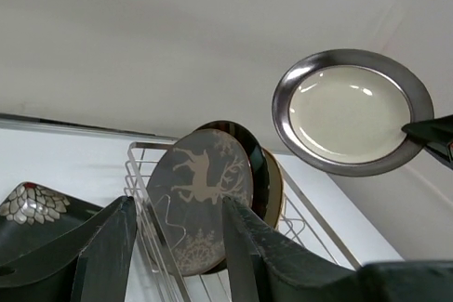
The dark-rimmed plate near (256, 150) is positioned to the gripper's right.
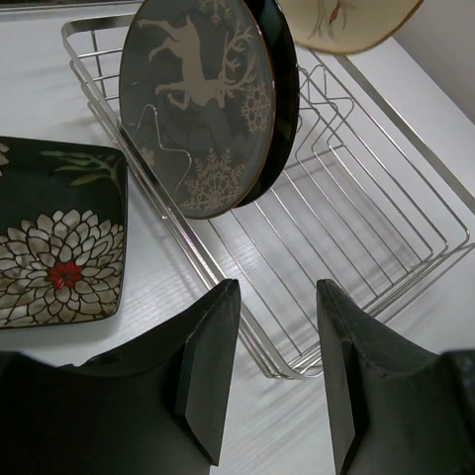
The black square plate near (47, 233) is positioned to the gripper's left.
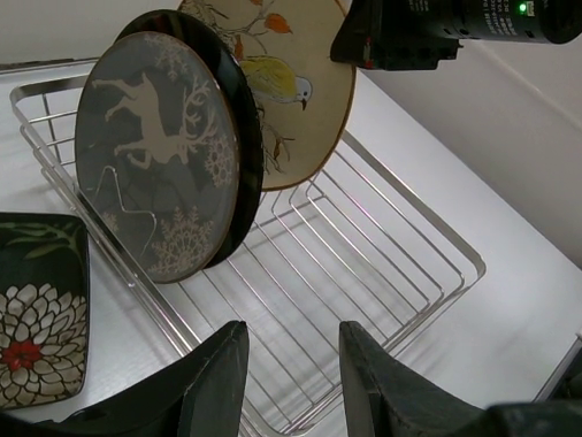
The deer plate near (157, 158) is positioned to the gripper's left.
